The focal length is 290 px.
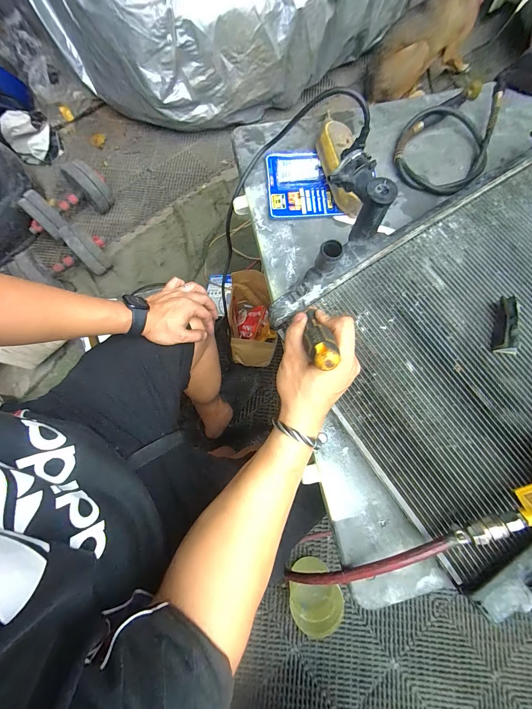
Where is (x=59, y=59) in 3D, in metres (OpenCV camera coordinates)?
(-0.914, -1.304, 1.266)

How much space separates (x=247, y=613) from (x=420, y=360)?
0.346 metres

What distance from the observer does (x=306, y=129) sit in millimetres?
536

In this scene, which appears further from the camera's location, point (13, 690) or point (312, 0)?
point (312, 0)

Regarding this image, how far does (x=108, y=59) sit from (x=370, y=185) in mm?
1390

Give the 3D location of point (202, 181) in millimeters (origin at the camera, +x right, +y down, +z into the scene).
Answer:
(-288, -785, 1297)

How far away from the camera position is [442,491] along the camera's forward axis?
1.116ft

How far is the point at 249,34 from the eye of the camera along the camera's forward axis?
1010 millimetres

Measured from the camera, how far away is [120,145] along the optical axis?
1328 millimetres

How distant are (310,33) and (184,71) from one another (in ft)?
1.674

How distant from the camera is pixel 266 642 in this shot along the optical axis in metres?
0.845

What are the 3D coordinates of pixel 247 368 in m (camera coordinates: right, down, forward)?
(-0.063, 0.050, 0.999)

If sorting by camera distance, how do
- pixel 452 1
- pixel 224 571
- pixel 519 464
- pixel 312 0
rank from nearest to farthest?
pixel 224 571, pixel 519 464, pixel 312 0, pixel 452 1

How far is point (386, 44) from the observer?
4.394 ft

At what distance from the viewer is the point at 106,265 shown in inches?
44.48

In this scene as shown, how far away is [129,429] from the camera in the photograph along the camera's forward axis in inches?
17.78

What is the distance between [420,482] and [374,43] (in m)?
1.999

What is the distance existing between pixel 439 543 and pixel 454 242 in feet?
1.305

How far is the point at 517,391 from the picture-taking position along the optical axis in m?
0.368

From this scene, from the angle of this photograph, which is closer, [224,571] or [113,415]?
[224,571]

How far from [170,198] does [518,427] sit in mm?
1414

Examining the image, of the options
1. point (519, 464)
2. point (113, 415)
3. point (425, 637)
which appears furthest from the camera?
point (425, 637)
